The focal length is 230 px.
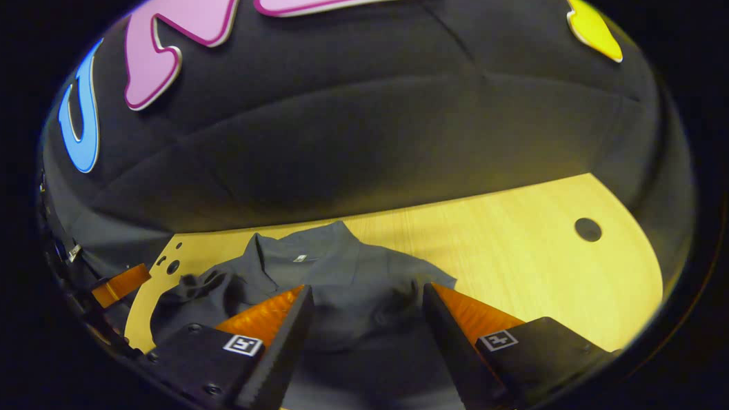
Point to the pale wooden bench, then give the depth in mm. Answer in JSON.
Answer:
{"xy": [525, 266], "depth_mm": 217}

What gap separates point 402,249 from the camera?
0.301 m

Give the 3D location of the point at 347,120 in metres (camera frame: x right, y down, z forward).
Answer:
(-0.017, -0.095, 0.203)

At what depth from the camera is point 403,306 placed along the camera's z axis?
21.7cm

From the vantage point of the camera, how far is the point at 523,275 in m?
0.208

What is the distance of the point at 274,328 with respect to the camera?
9.0 cm

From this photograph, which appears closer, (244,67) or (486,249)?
(244,67)

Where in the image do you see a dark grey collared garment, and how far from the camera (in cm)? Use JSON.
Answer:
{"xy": [338, 287], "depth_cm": 26.2}

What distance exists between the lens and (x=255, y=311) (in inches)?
4.12

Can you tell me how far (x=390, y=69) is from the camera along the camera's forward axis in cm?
15.6

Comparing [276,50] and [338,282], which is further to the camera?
[338,282]

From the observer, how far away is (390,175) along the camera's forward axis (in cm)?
28.0

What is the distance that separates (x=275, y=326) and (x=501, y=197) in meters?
0.372

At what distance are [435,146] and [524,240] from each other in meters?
0.196

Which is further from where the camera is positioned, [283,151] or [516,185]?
[516,185]

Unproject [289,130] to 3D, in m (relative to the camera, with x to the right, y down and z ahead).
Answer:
(-0.078, -0.087, 0.207)

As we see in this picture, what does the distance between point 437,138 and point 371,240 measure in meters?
0.188

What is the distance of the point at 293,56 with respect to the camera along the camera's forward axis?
0.449 ft

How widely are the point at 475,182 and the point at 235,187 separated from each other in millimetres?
353
